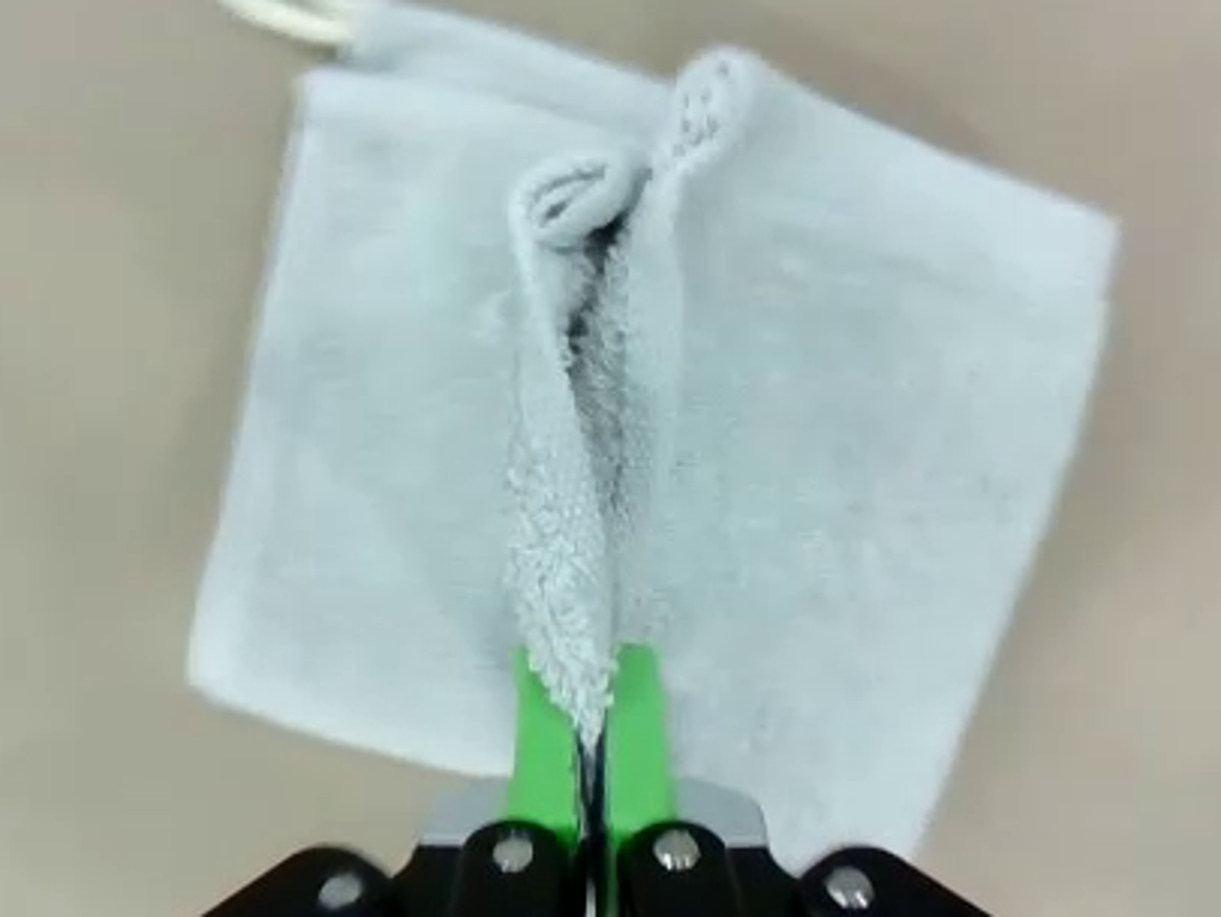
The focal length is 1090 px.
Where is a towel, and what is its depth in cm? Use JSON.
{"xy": [708, 368], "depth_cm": 23.0}
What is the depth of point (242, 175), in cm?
24.4
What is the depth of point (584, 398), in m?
0.153
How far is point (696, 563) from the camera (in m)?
0.240
